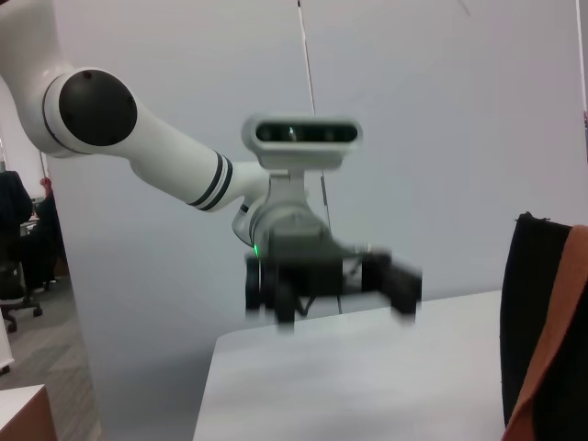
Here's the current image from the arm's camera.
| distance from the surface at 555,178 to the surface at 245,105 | 477 mm |
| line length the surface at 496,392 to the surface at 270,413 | 218 mm |
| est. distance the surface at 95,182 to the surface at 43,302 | 3499 mm |
